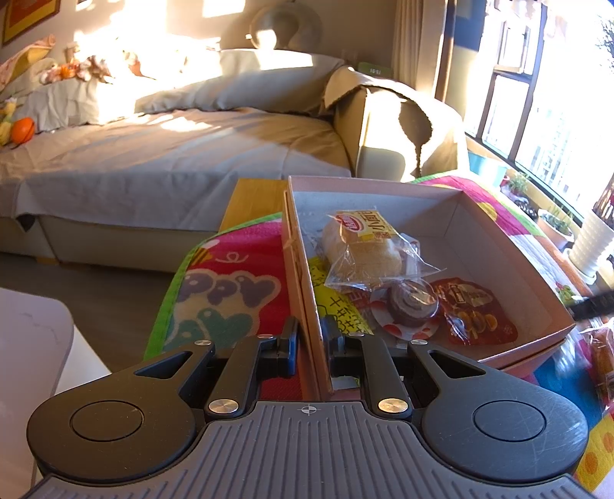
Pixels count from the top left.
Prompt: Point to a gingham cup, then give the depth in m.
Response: There isn't a gingham cup in this view.

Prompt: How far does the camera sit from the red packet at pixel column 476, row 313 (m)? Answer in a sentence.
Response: It's about 0.209 m away.

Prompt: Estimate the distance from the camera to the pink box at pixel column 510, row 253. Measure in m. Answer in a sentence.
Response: The camera is 0.211 m from the pink box at pixel column 510, row 253.

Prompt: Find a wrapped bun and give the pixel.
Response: column 365, row 250

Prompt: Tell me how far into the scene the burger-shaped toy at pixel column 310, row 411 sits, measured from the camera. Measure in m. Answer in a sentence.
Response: I don't see the burger-shaped toy anywhere in the frame.

